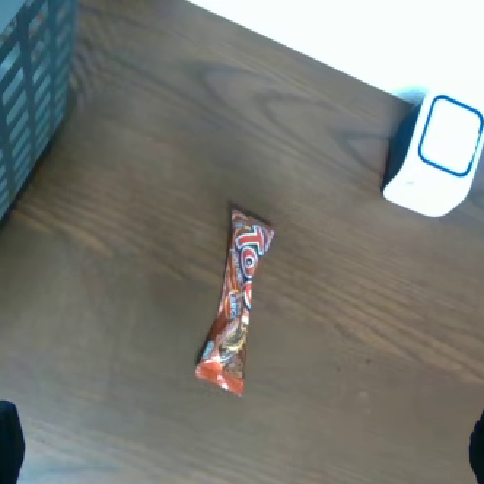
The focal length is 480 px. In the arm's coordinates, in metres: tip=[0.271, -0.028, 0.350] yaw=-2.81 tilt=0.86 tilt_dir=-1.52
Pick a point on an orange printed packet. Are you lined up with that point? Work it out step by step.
Orange printed packet: at (219, 369)
Spot straight below the gripper: (115, 434)
Gap right in the picture ~ 0.089 m
Gap up in the picture ~ 0.060 m
Picture right, in the arm's axes = (cos(yaw), sin(yaw)) = (cos(-2.81), sin(-2.81)) = (-0.946, -0.326)
Picture up, in the arm's axes = (-sin(yaw), cos(yaw)) = (0.326, -0.946)
Move = gap right * picture right + gap up * picture up = 0.089 * (-0.946, -0.326) + 0.060 * (0.326, -0.946) = (-0.065, -0.086) m
Goal = tip + move = (0.271, -0.028) + (-0.065, -0.086) = (0.206, -0.114) m
Length of the move = sqrt((-0.065)**2 + (-0.086)**2) = 0.108 m
Lined up (within 0.02 m)? 0.108 >= 0.02, so no
